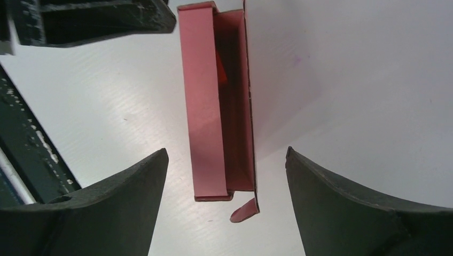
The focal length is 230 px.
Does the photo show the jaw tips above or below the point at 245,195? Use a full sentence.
In the photo, the jaw tips are above the point at 245,195.

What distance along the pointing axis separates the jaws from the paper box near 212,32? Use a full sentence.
The paper box near 212,32 lies ahead of the gripper tips, along the gripper axis, by 2.2 inches.

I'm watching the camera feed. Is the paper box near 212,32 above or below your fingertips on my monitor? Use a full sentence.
In the photo, the paper box near 212,32 is above the fingertips.

